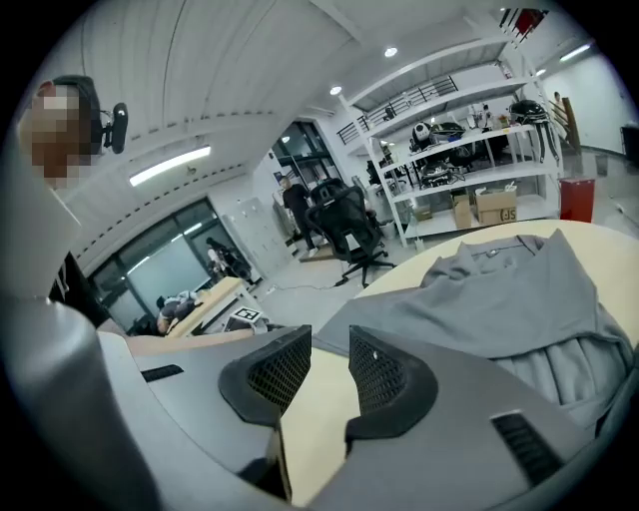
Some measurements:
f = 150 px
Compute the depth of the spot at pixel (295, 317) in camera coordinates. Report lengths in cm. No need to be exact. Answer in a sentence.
Measured from the camera, the spot at pixel (295, 317) is 171 cm away.
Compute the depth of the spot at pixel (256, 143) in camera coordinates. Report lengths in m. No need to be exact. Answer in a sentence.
The spot at pixel (256, 143) has a depth from the camera of 2.68 m.
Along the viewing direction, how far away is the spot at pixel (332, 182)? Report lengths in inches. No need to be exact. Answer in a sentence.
The depth of the spot at pixel (332, 182) is 45 in.
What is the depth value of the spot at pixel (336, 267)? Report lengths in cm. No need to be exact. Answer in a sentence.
From the viewpoint of this photo, the spot at pixel (336, 267) is 229 cm away.
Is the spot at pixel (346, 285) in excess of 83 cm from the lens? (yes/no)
Yes
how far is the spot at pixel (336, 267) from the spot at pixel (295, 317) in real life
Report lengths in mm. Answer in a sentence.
Between the spot at pixel (295, 317) and the spot at pixel (336, 267), the distance is 967 mm.
